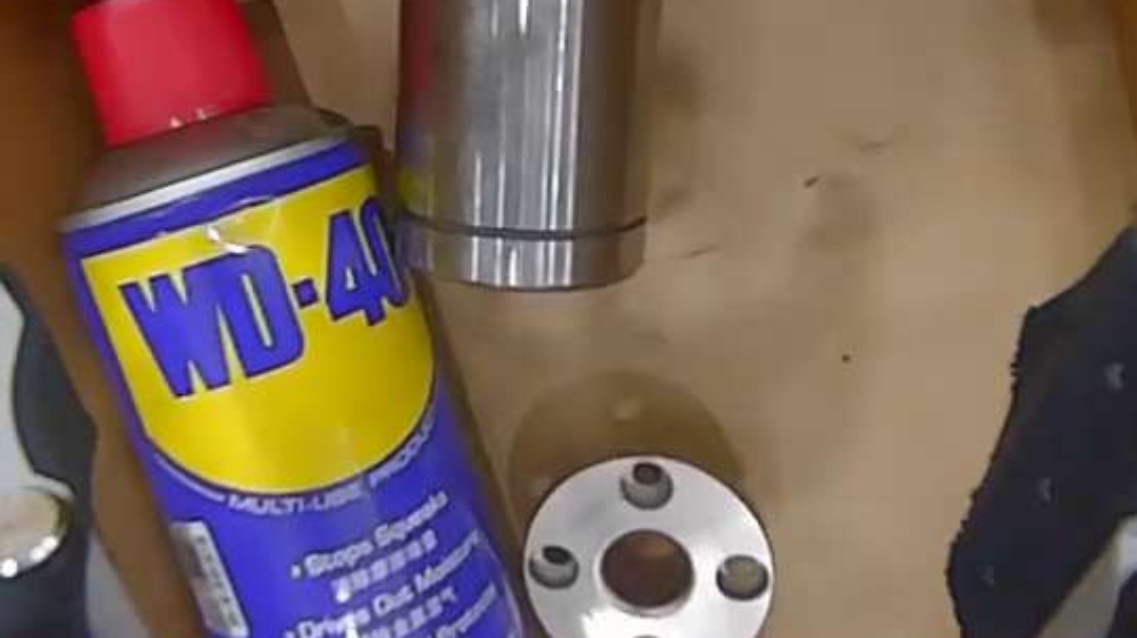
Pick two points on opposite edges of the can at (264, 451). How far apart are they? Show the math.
True size ≈ 6.0 cm
Opposite edges: (149, 489), (450, 392)
Size in pixels = sqrt((450 - 149)^2 + (489 - 392)^2) = 316 px
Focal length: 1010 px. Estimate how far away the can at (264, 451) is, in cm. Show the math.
Depth = focal length * true size / size in pixels = 1010 * 6.0 / 316 = 19.2 cm
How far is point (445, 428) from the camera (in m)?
0.206
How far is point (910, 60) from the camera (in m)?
0.215
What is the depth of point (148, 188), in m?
0.180
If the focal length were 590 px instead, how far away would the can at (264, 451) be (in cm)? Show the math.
Depth = focal length * true size / size in pixels = 590 * 6.0 / 316 = 11.2 cm
